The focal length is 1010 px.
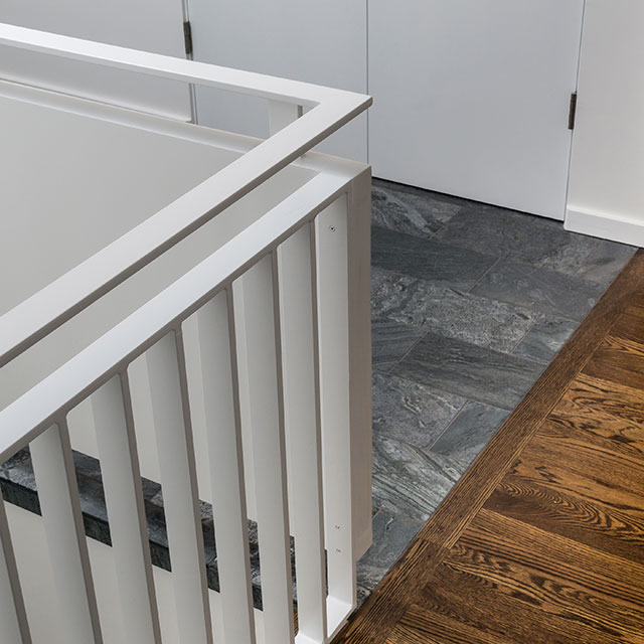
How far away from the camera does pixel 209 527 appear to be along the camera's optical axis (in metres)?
1.72

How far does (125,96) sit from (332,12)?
2.90ft

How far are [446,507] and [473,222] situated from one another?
1102mm

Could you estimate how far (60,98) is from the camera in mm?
1509

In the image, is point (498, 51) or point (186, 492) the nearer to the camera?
point (186, 492)

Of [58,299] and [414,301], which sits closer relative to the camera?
[58,299]

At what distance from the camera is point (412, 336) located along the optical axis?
7.57ft

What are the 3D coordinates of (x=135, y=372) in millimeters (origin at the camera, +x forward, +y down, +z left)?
(1647, 83, 303)

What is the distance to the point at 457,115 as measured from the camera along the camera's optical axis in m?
2.75

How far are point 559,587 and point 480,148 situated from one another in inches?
56.3

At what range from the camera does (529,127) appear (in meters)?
2.65

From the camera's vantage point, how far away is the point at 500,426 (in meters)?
2.02

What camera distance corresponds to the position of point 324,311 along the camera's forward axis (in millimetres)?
1304

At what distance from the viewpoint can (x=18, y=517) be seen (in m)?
1.85

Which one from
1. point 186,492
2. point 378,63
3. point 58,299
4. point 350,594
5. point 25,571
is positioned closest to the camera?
point 58,299

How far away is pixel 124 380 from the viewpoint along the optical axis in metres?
0.93

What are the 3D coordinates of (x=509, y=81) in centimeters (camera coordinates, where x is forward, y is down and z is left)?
(263, -62, -49)

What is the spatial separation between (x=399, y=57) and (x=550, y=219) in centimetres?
60

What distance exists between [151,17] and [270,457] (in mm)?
2259

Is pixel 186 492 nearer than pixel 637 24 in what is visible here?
Yes

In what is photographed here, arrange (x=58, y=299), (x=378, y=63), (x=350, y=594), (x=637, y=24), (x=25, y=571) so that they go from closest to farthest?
(x=58, y=299), (x=350, y=594), (x=25, y=571), (x=637, y=24), (x=378, y=63)

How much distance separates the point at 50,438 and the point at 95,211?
30.7 inches

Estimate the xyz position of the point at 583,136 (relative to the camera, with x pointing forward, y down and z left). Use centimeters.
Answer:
(257, -47, -66)
